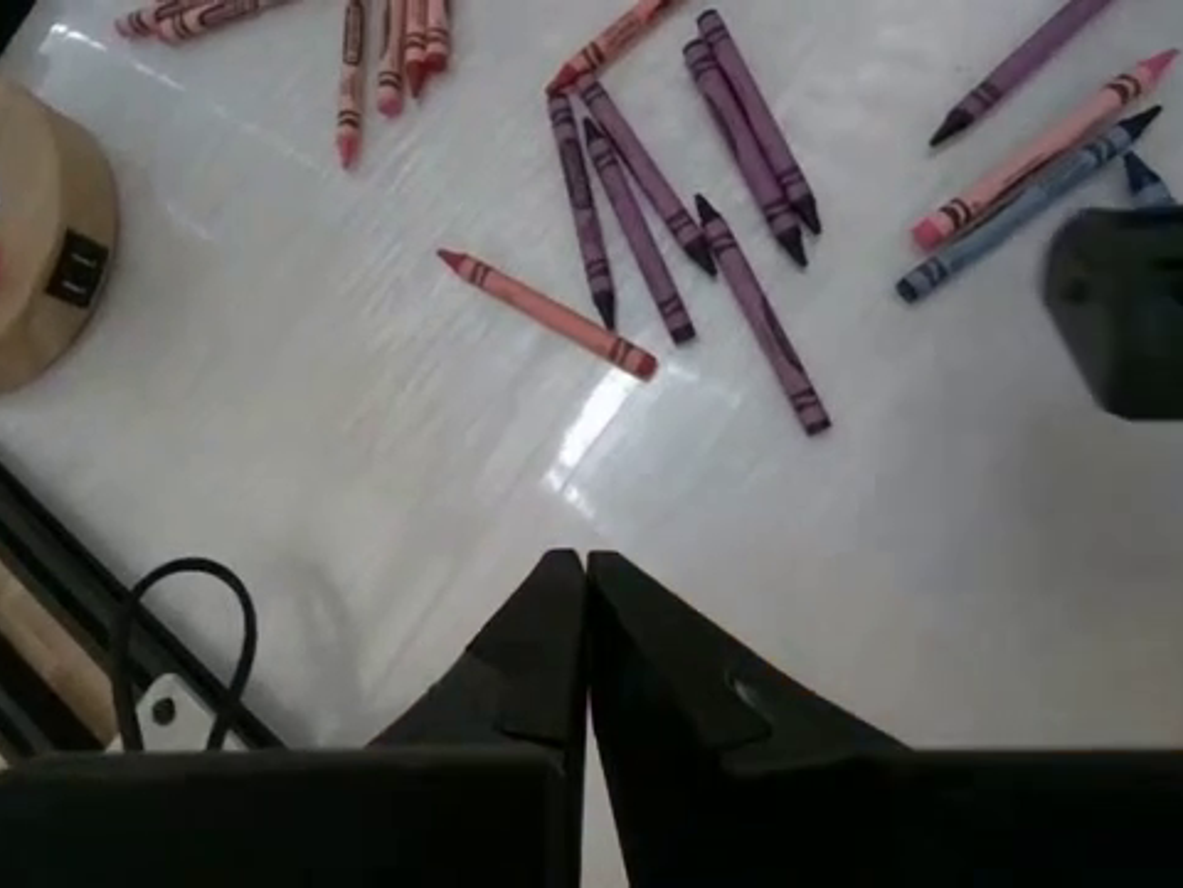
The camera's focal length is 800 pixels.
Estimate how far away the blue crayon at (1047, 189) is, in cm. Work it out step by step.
Physical size ≈ 9.1 cm
Edge pixels: (903, 297), (1158, 107)
Apparent size = √((1158 − 903)² + (297 − 107)²) = 318 px
Distance = focal length × physical size / apparent size = 800 × 9.1 / 318 = 22.9 cm
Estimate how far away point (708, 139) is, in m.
0.28
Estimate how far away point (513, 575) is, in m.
0.27
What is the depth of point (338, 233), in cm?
30.6
